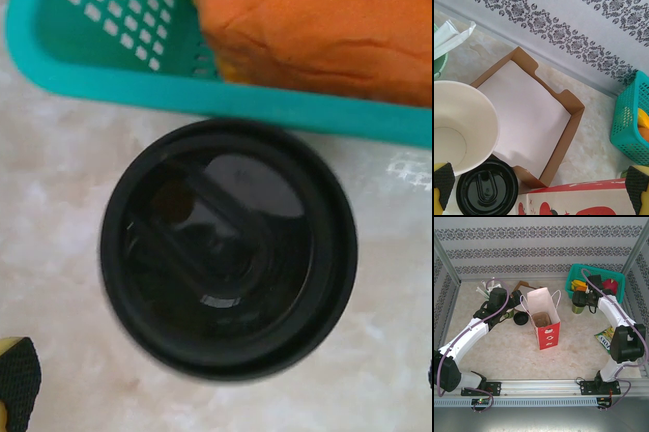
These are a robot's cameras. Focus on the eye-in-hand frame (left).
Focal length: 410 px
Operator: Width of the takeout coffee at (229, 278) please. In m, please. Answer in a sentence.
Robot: To fit around the takeout coffee at (229, 278), the fingers should spread 0.081 m.
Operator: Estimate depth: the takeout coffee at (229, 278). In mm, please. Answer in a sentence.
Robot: The estimated depth of the takeout coffee at (229, 278) from the camera is 124 mm.
